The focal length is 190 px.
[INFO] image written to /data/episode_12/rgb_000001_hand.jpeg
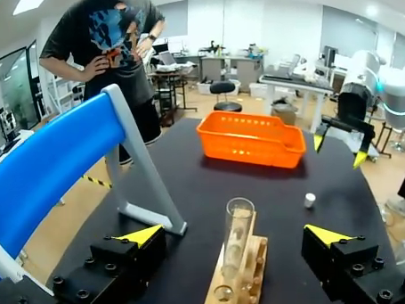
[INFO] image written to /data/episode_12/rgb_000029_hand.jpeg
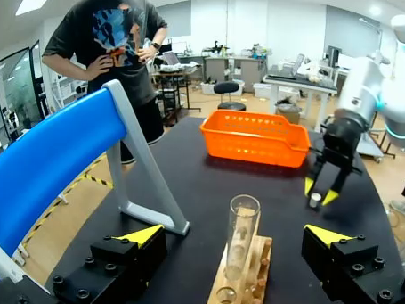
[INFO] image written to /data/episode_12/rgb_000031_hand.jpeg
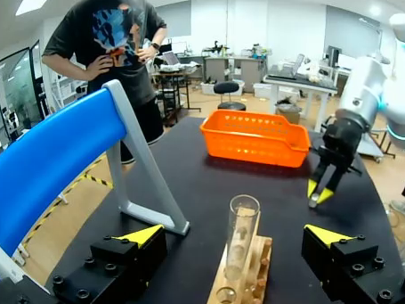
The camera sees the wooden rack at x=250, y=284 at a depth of 0.22 meters.
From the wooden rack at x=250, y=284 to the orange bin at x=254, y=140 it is 0.33 meters.
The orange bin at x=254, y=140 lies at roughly 0.45 meters from the camera.
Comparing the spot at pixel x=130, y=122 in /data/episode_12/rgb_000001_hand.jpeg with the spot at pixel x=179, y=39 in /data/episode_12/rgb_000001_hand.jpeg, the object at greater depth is the spot at pixel x=179, y=39 in /data/episode_12/rgb_000001_hand.jpeg.
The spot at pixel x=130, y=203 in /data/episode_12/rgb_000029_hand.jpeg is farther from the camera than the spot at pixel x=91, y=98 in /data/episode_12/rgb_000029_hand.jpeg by 0.20 meters.
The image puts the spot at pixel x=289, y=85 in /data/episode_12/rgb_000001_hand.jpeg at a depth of 1.47 meters.
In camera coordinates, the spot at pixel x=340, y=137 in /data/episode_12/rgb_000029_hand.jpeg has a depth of 0.27 meters.
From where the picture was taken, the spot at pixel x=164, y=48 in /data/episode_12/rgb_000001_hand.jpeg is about 5.00 meters away.
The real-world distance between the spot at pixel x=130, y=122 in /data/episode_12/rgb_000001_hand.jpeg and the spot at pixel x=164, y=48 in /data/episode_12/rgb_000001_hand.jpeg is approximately 5.76 meters.
